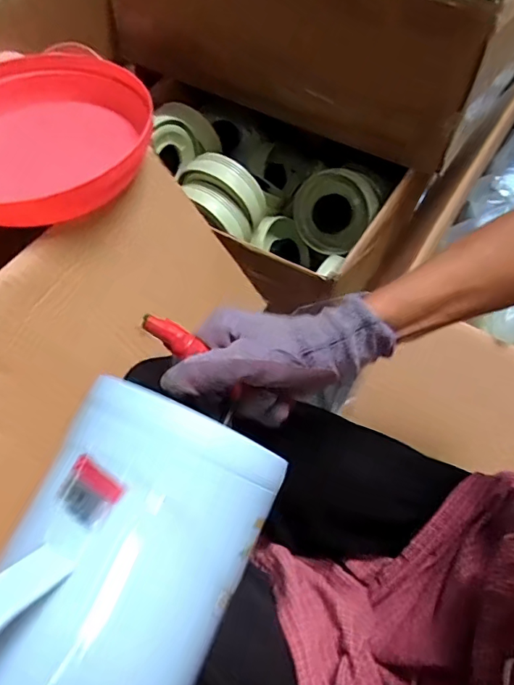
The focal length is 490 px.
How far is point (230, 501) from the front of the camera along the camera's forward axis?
0.271 m

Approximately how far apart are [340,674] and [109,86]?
58.2 cm

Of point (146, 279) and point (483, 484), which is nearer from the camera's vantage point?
point (483, 484)

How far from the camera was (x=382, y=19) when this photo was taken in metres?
0.561

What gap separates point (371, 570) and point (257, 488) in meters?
0.218

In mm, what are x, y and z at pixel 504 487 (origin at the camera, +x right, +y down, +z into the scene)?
(224, 130, 445)

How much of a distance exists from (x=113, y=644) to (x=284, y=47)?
726 millimetres

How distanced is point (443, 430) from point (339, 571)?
0.239 metres

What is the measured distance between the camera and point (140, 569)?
25.3cm

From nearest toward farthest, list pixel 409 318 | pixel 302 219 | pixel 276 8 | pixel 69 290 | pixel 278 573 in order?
1. pixel 409 318
2. pixel 278 573
3. pixel 69 290
4. pixel 276 8
5. pixel 302 219

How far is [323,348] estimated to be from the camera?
1.028ft

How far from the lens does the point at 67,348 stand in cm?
47.3

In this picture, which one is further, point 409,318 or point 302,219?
point 302,219

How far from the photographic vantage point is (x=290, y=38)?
663mm

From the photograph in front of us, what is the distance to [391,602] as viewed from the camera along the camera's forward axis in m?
0.421

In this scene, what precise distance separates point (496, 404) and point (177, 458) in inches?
18.45

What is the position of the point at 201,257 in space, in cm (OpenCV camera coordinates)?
(-6.5, -10.0, 57.1)

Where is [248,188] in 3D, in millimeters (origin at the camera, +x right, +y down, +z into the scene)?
(-12, -212, 664)

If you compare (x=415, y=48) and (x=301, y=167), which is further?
(x=301, y=167)

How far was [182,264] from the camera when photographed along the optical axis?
55.8 cm

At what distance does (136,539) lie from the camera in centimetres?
25.1

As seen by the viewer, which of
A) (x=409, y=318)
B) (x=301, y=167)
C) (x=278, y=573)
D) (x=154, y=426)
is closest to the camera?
(x=154, y=426)

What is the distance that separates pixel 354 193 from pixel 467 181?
0.351 meters
